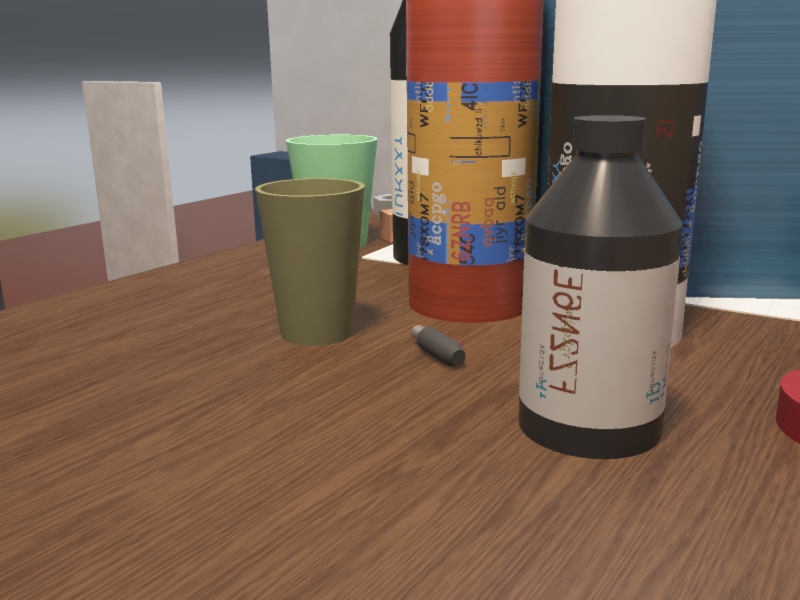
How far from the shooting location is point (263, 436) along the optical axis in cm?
37.4

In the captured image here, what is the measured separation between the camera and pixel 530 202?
0.520 metres

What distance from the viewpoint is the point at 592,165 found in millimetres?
331

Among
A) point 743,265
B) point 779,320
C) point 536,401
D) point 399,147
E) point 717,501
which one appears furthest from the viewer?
point 399,147

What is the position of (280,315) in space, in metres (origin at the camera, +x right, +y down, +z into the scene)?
(-0.075, 0.010, 0.491)

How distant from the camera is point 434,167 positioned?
1.647 feet

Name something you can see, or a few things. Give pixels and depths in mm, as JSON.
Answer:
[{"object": "cup", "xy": [313, 255], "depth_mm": 463}]

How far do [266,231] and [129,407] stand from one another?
13.1cm

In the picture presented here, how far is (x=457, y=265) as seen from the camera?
0.514 metres

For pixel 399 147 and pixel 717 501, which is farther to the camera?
pixel 399 147

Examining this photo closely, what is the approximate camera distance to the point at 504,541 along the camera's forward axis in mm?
292

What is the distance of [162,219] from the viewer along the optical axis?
121.43 inches

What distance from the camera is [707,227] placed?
55.1 cm

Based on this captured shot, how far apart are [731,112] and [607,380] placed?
28.2cm

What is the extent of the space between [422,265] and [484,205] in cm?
6.1

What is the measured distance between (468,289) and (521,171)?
84 millimetres

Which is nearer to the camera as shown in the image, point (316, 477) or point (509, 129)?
point (316, 477)

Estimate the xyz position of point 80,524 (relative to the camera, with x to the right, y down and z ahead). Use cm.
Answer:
(-12.4, 8.7, 30.6)
